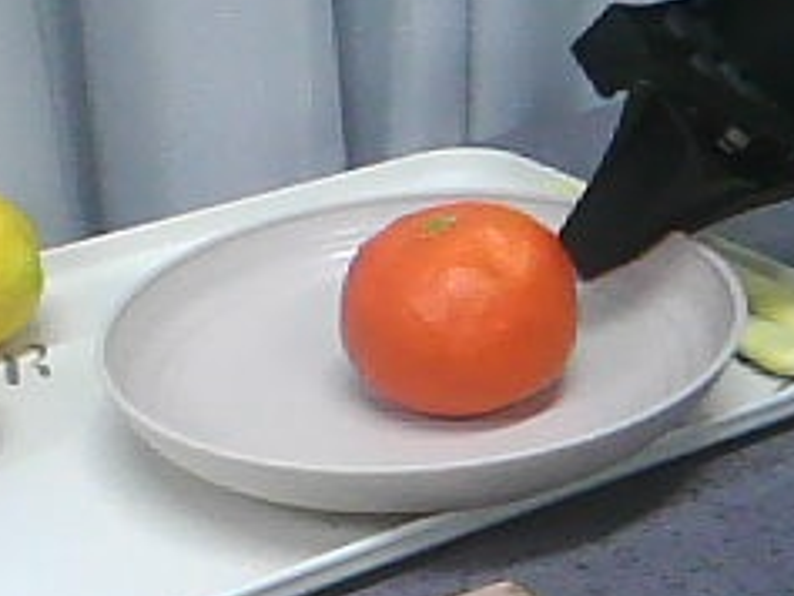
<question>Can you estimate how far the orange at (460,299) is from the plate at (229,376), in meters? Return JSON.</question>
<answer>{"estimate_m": 0.111}</answer>
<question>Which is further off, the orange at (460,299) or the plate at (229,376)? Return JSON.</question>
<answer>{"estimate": "plate"}</answer>
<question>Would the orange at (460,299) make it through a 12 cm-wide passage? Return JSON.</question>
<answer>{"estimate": true}</answer>
